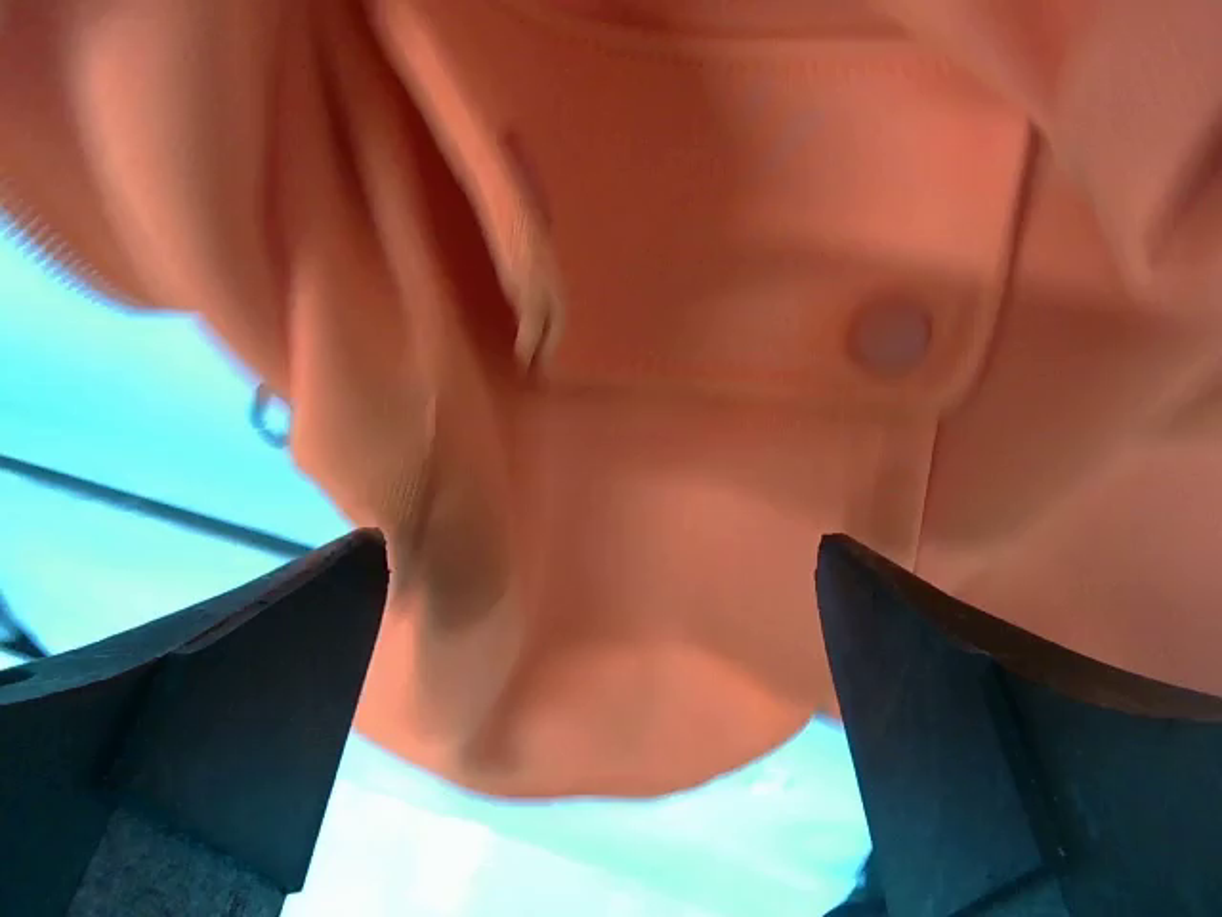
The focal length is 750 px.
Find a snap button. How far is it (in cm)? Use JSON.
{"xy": [892, 339], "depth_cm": 16.8}
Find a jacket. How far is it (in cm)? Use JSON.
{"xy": [669, 480], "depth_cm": 19.7}
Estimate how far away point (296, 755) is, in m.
0.110
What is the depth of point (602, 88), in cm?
15.6
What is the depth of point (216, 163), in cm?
14.3
